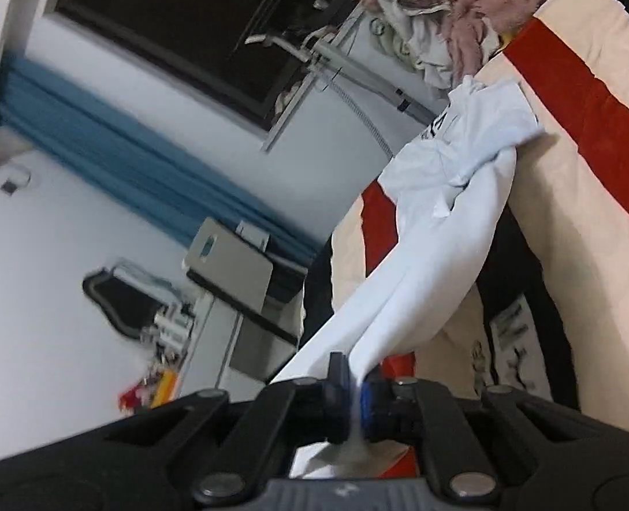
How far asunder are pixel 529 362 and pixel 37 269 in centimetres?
200.0

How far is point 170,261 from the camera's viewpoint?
2225mm

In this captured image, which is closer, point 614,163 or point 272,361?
point 614,163

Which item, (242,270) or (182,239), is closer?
(242,270)

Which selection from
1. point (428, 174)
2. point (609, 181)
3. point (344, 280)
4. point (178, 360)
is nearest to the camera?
point (609, 181)

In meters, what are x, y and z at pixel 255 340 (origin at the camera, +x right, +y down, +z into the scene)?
(-0.268, 0.379, 1.873)

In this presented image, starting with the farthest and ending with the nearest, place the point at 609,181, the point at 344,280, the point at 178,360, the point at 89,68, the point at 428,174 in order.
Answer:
the point at 89,68 → the point at 178,360 → the point at 344,280 → the point at 428,174 → the point at 609,181

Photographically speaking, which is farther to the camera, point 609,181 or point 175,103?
point 175,103

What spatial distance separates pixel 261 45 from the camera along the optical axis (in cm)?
182.7

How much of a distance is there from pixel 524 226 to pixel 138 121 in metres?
2.06

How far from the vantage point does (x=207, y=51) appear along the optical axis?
6.098ft

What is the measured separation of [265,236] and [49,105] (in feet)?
4.62

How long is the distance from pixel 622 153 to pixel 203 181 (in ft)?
6.48

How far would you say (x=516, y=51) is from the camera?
59.1cm

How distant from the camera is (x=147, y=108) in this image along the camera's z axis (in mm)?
1977

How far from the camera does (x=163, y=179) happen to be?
2.09 meters

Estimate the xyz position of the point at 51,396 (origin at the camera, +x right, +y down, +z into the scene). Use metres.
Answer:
(-1.044, 0.546, 1.385)

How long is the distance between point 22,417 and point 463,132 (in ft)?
5.55

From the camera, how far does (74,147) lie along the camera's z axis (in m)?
2.05

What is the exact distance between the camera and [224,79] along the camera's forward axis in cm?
193.7

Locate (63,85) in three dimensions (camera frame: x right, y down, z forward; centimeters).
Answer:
(-134.9, -89.6, 186.0)

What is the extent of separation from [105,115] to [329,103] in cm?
116.5

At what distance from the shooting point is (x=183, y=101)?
1.95m
